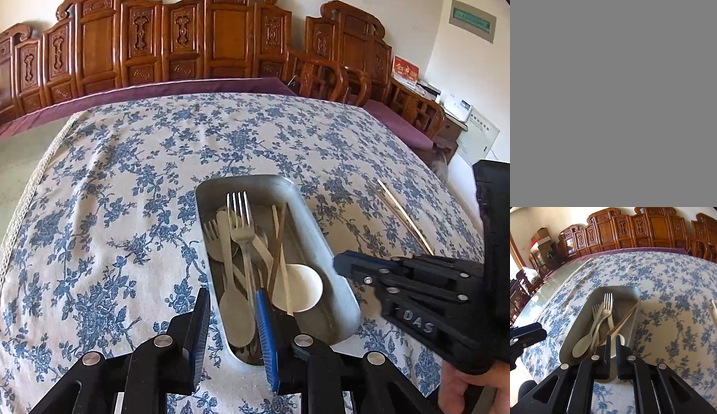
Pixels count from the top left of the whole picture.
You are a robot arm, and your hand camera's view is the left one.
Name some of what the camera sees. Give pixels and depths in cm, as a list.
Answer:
- counter [109, 189]: 32.1 cm

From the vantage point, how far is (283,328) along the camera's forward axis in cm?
8.8

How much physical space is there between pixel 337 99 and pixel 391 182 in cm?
55.8

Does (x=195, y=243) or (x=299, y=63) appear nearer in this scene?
(x=195, y=243)

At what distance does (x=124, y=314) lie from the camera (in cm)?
20.0

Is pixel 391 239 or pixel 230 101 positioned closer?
pixel 391 239

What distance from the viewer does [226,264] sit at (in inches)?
9.65

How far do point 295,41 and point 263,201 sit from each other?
4.389 feet

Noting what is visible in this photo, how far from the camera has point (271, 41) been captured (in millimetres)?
1131

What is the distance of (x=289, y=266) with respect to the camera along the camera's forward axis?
25.1 centimetres

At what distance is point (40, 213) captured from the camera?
26.8cm

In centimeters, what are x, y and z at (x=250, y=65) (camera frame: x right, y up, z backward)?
(-0.8, 80.3, -118.0)

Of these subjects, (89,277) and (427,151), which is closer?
(89,277)

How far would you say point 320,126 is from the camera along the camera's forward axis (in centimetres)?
58.1

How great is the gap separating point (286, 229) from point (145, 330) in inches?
8.27

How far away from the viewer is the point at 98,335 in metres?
0.176

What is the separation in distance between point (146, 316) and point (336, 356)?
0.202 metres

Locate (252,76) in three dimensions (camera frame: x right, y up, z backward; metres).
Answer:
(0.002, 0.745, -1.221)
